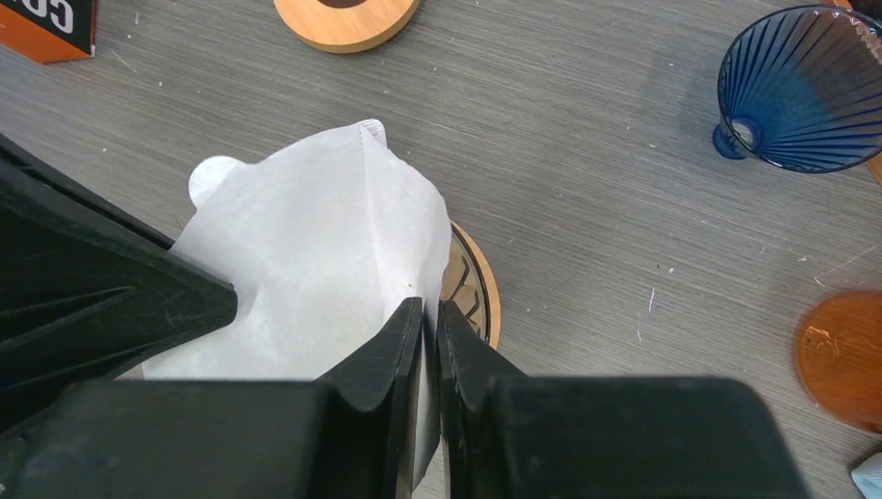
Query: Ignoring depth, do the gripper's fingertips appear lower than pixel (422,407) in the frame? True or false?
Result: False.
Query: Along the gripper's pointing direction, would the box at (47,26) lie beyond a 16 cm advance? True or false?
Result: True
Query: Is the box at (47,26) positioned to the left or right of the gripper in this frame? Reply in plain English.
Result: The box at (47,26) is positioned to the gripper's left.
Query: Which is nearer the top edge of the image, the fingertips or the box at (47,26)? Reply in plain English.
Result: The box at (47,26) is closer to the top edge than the fingertips.
